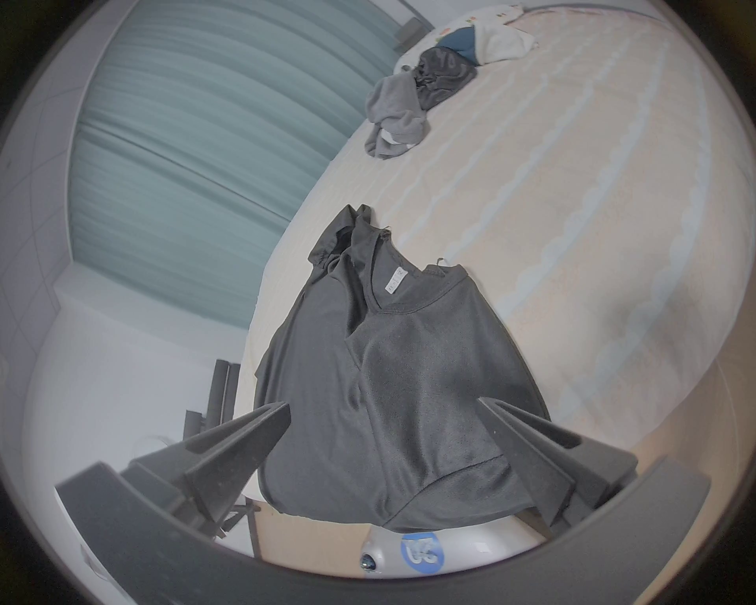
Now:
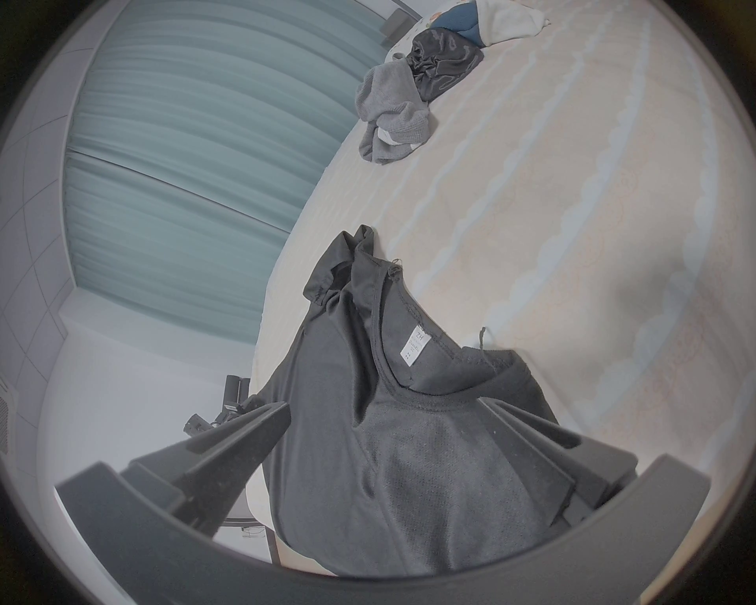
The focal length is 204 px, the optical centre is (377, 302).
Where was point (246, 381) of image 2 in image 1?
[235, 366]
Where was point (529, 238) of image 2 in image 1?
[476, 203]
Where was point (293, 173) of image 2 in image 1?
[298, 164]
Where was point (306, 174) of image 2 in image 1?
[310, 168]
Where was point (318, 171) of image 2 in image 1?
[323, 165]
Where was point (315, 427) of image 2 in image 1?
[309, 368]
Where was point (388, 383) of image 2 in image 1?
[374, 310]
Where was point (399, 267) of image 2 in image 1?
[389, 231]
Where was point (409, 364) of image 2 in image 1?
[391, 293]
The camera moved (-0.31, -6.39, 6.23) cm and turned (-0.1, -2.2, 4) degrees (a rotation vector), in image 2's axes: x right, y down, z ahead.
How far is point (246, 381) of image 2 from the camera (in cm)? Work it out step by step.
Match in image 1: (235, 366)
Lens distortion: too large to triangulate
Depth by eye ≈ 199.0 cm
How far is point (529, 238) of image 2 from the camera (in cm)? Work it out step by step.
Match in image 1: (476, 203)
Lens distortion: too large to triangulate
Depth by eye ≈ 11.7 cm
